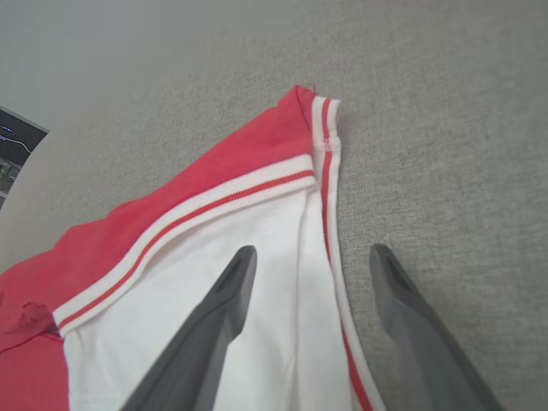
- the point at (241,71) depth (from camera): 20.1 cm
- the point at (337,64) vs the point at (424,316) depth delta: 8.0 cm
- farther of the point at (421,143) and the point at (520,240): the point at (421,143)
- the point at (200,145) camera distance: 19.1 cm
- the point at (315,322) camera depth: 10.4 cm
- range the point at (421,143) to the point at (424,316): 6.7 cm
